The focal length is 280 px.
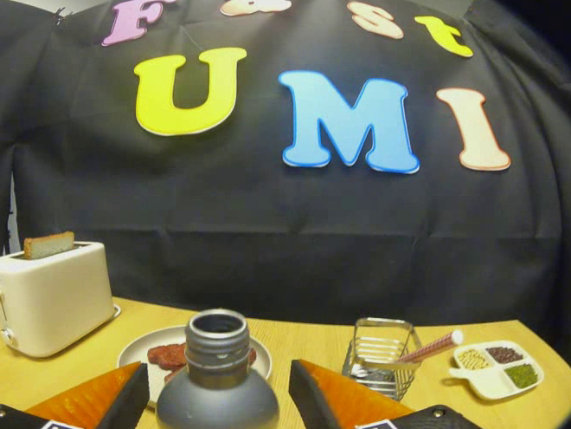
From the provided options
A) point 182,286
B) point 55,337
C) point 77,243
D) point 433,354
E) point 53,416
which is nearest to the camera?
point 53,416

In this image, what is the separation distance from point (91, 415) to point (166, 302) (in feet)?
2.002

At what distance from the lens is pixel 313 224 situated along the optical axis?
60.5 centimetres

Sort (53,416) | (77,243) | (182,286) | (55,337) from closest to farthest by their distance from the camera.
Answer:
(53,416) → (55,337) → (77,243) → (182,286)

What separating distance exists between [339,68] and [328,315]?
684 millimetres

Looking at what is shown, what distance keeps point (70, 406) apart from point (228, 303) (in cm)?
56.6

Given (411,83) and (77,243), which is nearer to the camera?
(77,243)

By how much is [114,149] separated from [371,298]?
0.756m

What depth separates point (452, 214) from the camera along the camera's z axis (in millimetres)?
594

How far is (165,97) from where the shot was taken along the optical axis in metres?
0.627

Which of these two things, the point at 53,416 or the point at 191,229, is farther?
the point at 191,229

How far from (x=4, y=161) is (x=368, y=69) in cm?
116.5

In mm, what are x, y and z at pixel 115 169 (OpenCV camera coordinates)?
(-423, -149, 626)

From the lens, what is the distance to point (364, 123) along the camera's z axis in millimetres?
612

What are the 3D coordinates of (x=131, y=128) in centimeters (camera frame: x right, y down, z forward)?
(-37.6, -27.1, 62.7)

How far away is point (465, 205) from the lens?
1.944 ft

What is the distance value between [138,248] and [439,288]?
0.737m

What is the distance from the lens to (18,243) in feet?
2.131

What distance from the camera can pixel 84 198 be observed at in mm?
627

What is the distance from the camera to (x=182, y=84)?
2.070 ft

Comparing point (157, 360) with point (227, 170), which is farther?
point (227, 170)

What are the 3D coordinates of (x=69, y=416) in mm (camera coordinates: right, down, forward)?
(-74, 82, 53)

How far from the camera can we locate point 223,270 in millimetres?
606
